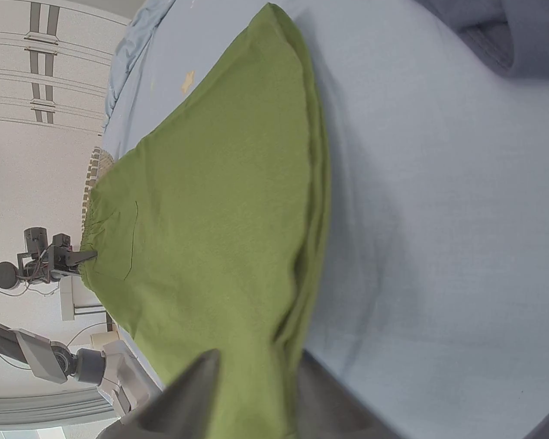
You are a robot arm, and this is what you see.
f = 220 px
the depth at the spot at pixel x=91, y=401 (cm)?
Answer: It's roughly 171.0 centimetres from the lens.
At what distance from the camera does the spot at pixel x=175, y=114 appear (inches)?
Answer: About 7.9 inches.
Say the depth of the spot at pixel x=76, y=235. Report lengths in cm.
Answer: Looks like 238.1 centimetres.
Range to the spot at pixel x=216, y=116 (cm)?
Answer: That's 16.1 centimetres.
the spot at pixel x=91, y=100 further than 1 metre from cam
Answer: yes
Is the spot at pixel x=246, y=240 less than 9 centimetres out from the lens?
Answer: no
